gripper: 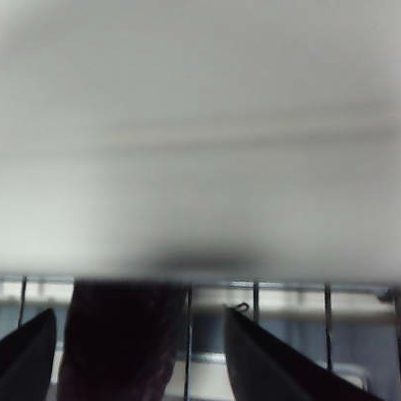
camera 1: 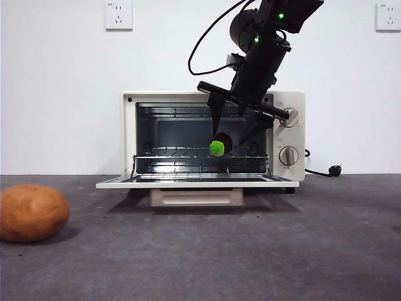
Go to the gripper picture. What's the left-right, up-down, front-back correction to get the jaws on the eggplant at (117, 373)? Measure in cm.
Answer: left: 0.8 centimeters, down: 1.0 centimeters, back: 0.1 centimeters
